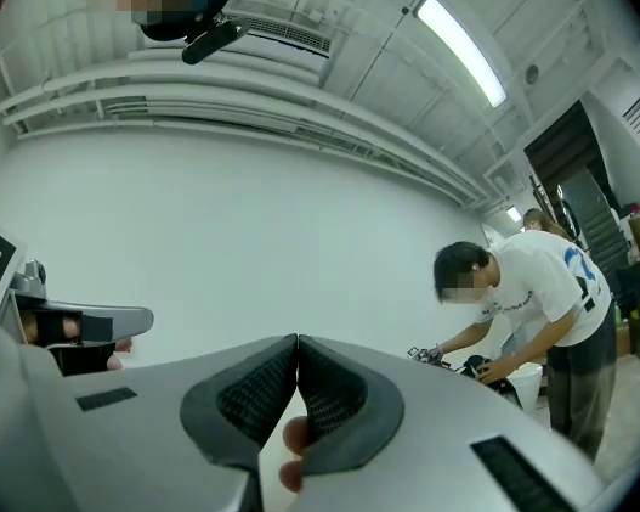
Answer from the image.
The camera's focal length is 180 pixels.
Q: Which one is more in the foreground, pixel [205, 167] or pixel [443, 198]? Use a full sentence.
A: Between pixel [205, 167] and pixel [443, 198], the lens is nearest to pixel [205, 167].
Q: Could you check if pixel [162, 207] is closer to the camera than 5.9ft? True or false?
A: true
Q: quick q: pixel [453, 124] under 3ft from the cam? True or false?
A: false
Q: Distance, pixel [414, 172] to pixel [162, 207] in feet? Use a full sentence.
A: The actual distance between pixel [414, 172] and pixel [162, 207] is close to 7.6ft.
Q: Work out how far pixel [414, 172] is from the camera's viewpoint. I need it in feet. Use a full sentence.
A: Looking through the camera, pixel [414, 172] is about 6.1ft away.
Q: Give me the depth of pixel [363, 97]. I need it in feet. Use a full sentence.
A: The z-distance from the camera to pixel [363, 97] is 4.3ft.
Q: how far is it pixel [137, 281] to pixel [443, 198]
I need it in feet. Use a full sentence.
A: In the real scene, pixel [137, 281] and pixel [443, 198] are separated by 11.1ft, point to point.
